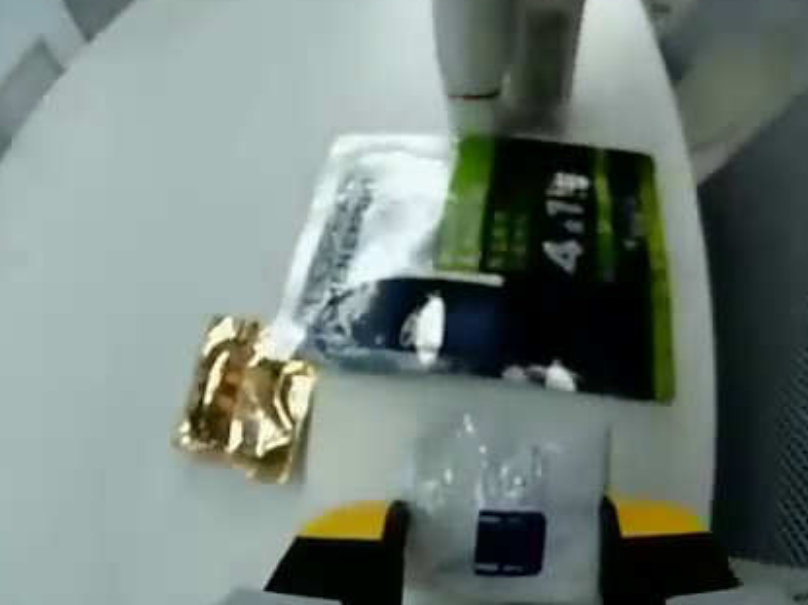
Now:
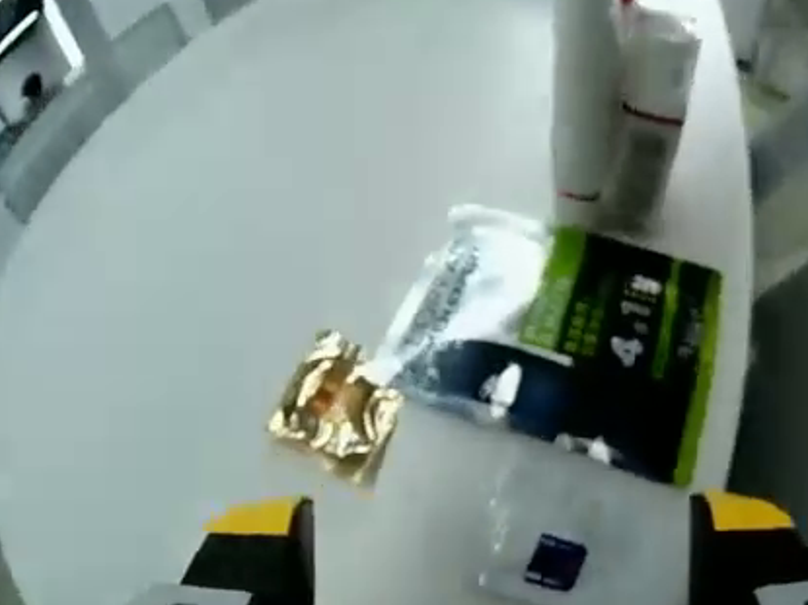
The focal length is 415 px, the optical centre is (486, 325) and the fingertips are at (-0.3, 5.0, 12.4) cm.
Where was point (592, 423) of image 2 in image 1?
[542, 346]
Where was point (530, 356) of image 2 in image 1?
[452, 284]
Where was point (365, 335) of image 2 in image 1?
[261, 312]
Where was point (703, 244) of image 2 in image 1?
[625, 127]
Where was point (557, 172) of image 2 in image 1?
[449, 79]
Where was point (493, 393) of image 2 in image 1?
[417, 337]
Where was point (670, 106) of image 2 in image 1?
out of view
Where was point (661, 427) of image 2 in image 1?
[624, 334]
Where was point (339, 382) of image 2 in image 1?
[241, 370]
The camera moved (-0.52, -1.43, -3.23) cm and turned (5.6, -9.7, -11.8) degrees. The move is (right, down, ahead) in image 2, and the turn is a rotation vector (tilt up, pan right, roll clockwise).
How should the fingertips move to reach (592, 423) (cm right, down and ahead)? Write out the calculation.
Match in image 1: (542, 346)
Lens distortion: too large to triangulate
Depth by eye: about 17.4 cm
Right of the camera: about 4.7 cm
Down from the camera: about 4.3 cm
From the fingertips = (right, down, depth) - fingertips = (4.7, 4.3, 17.4) - (-0.3, 5.0, 12.4) = (5.0, -0.7, 5.0) cm
Would the fingertips close on that exact spot? no
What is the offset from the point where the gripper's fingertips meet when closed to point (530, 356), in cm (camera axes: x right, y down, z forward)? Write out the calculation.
Match in image 1: (452, 284)
Lens distortion: small
Without the rotation = (452, 284) rotated by (-5.6, 9.7, 11.8) degrees = (527, 326)
Parallax in y = 326 - 356 = -30 px
Pixels from centre = 326 - 325 = 1 px
Depth = (focal length * move down - pixels from centre * move ahead) / parallax = (415 * (-1.43) - 1 * (-3.23)) / (-30) = (-593.45 - (-3.23)) / (-30) = -590.22 / (-30) = 19.7 cm
Right of the camera = (x - centre x) * depth / focal length = (530 - 486) * 19.7 / 415 = 2.1 cm
Down from the camera = (y - centre y) * depth / focal length = (356 - 325) * 19.7 / 415 = 1.5 cm
From the fingertips = (right, down, depth) - fingertips = (2.1, 1.5, 19.7) - (-0.3, 5.0, 12.4) = (2.4, -3.5, 7.3) cm
Would the fingertips close on that exact spot? no
